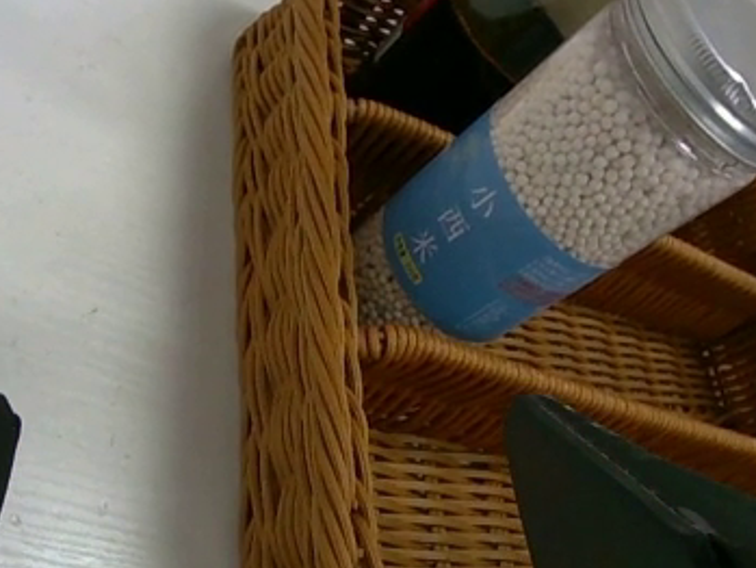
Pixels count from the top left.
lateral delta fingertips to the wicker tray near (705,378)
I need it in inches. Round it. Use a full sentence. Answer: The left/right gap between the gripper fingers and the wicker tray near (705,378) measures 8 inches to the right.
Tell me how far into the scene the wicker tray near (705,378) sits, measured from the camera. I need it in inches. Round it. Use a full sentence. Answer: From the viewpoint of this photo, the wicker tray near (705,378) is 16 inches away.
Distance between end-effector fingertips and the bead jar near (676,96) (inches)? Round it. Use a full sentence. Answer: The Euclidean distance from the gripper fingertips to the bead jar near (676,96) is 5 inches.
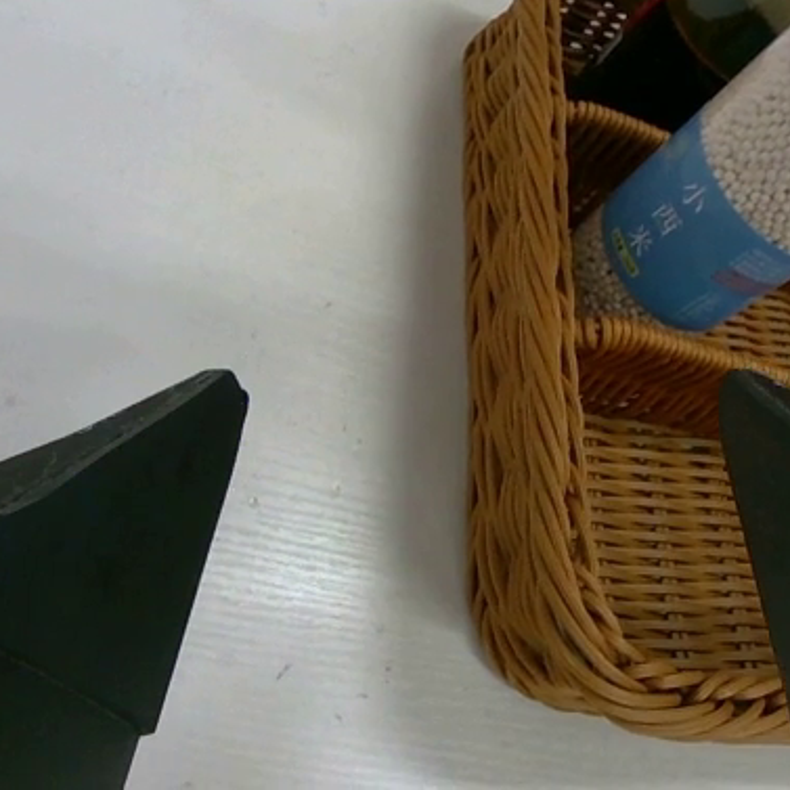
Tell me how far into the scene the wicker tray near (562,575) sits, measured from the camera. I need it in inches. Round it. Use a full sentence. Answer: From the viewpoint of this photo, the wicker tray near (562,575) is 8 inches away.
